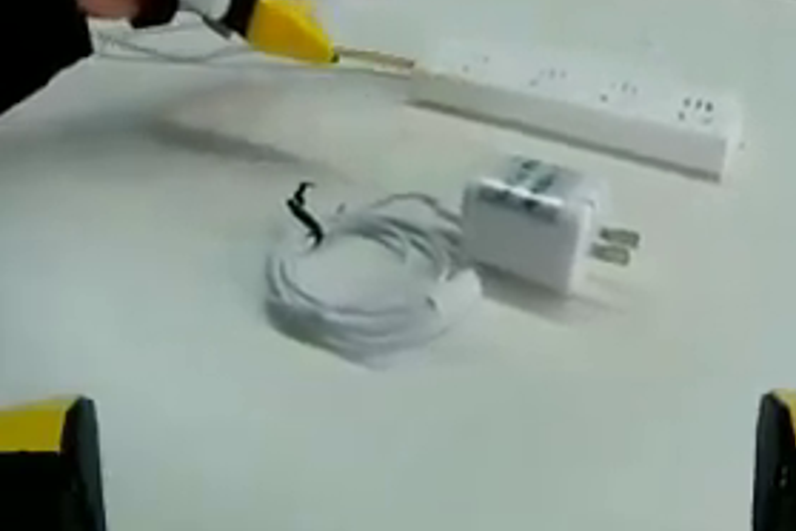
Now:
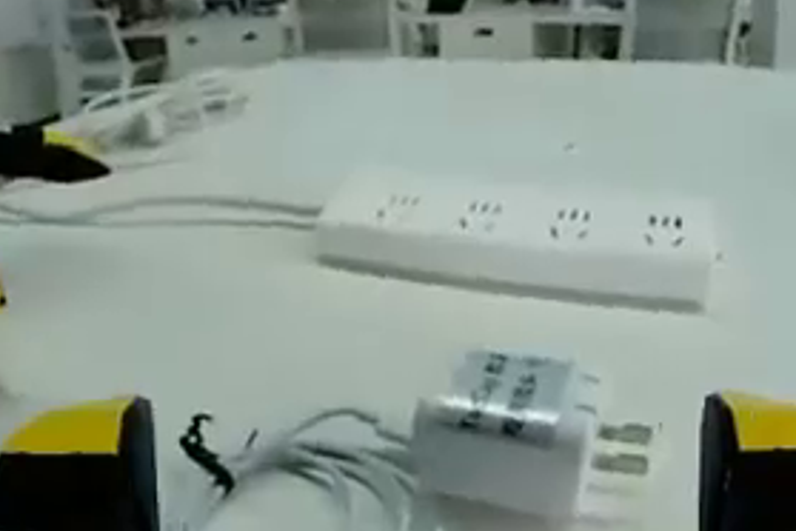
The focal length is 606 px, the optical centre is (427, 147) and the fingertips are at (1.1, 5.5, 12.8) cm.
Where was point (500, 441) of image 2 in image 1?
[520, 214]
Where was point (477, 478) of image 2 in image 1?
[504, 249]
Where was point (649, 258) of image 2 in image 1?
[679, 131]
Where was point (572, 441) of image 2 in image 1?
[570, 221]
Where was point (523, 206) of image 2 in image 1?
[583, 76]
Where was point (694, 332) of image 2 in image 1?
[707, 197]
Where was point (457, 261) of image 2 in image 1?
[525, 113]
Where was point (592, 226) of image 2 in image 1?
[637, 99]
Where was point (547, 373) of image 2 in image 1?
[564, 176]
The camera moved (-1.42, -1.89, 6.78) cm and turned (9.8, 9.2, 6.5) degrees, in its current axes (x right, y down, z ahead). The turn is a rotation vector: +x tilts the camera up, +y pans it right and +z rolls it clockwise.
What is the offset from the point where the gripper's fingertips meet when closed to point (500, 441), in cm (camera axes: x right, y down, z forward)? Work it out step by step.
Match in image 1: (520, 214)
Lens distortion: too large to triangulate
Estimated depth: about 14.4 cm
Right of the camera: about 1.9 cm
Down from the camera: about 7.7 cm
From the fingertips = (right, down, depth) - fingertips = (1.9, 7.7, 14.4) - (1.1, 5.5, 12.8) = (0.8, 2.2, 1.6) cm
Between the fingers? no
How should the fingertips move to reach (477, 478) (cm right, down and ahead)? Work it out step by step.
Match in image 1: (504, 249)
Lens distortion: too large to triangulate
Estimated depth: about 14.9 cm
Right of the camera: about 1.4 cm
Down from the camera: about 9.2 cm
From the fingertips = (right, down, depth) - fingertips = (1.4, 9.2, 14.9) - (1.1, 5.5, 12.8) = (0.3, 3.7, 2.1) cm
Between the fingers? no
